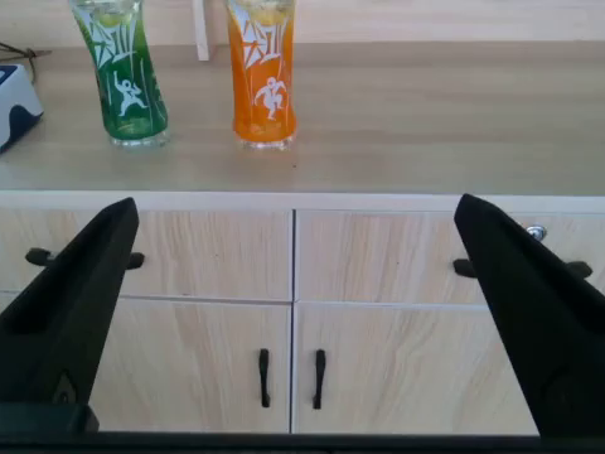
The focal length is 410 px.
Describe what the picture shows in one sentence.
Two black gripper fingers frame a light wood cabinet with drawers and doors, with a green and an orange bottle or glass with white designs standing on its top.

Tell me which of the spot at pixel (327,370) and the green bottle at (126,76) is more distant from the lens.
spot at pixel (327,370)

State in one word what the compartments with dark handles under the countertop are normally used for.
Storage

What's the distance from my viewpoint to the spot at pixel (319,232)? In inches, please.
15.4

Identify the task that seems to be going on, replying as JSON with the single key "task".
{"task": "possibly approaching a cabinet to handle the items on top or open a drawer or door; no object is being held yet"}

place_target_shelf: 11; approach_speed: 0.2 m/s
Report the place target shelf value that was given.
The place target shelf is 11.

